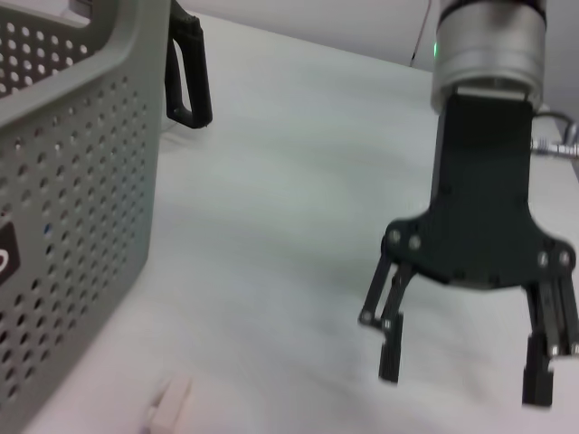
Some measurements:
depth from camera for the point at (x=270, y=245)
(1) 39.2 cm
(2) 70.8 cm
(1)
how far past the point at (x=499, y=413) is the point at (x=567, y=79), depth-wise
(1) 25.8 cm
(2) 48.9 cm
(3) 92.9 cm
(2)
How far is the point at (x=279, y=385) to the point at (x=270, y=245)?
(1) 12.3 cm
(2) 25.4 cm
(1)
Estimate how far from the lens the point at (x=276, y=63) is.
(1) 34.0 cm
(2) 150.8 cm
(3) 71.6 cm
(3)
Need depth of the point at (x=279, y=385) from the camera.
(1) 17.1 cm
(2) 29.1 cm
(2)
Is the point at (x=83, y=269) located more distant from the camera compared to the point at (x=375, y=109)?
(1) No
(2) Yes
(1)
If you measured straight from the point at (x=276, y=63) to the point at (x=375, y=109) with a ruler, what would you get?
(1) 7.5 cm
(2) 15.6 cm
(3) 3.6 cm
(2)
